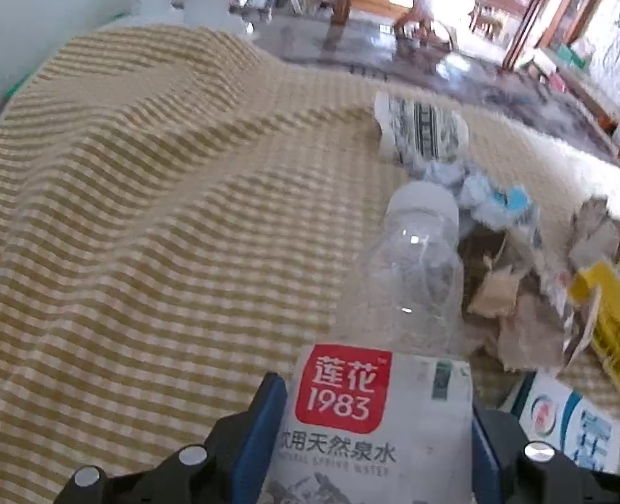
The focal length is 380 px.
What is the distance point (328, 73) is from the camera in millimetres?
422

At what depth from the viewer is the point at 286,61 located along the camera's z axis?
1.447 ft

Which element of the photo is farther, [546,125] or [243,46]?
[546,125]

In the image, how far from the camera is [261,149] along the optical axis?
0.299 metres

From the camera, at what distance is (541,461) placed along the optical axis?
0.061 metres

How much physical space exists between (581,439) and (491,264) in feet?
0.346

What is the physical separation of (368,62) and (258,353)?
1.463 feet

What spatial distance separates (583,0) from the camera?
2.572m

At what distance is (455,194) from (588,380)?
0.536ft

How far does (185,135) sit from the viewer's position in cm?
27.6

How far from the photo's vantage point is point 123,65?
1.017 ft

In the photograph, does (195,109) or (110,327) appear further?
(195,109)

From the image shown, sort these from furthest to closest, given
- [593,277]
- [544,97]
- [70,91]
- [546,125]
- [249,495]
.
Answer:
[544,97]
[546,125]
[70,91]
[593,277]
[249,495]

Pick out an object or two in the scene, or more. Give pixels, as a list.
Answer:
- clear water bottle [372, 428]

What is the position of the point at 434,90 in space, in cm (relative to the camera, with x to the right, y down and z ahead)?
(15.8, -21.9, 45.6)

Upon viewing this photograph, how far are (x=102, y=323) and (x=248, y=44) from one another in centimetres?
33.7

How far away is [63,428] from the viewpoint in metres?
0.146

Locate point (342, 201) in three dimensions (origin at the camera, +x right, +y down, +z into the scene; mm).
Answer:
(23, -36, 273)
